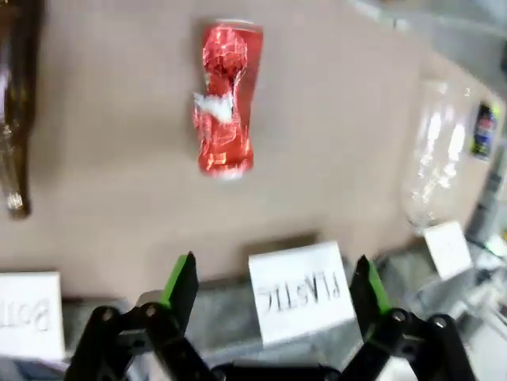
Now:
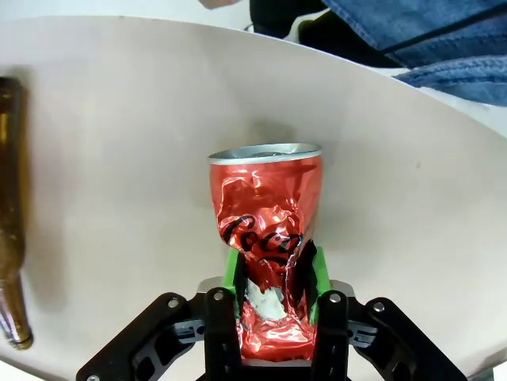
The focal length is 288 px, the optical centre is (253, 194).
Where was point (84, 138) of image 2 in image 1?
[84, 37]
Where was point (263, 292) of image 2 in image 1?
[206, 98]
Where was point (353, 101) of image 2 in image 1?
[250, 0]
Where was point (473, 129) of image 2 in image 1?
[342, 15]
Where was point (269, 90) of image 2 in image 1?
out of view
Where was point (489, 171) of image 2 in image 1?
[363, 44]
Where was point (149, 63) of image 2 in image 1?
out of view
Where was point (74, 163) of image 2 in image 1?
[77, 54]
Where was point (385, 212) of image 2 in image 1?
[282, 67]
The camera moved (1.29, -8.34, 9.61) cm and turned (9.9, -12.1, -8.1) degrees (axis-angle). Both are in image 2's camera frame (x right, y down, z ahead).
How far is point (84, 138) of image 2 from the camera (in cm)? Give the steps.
Match in image 1: (84, 37)
Lens distortion: too large to triangulate
Estimated depth: about 14.1 cm
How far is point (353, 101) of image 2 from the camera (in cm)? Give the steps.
Match in image 1: (250, 0)
Lens distortion: too large to triangulate
Estimated depth: about 15.2 cm
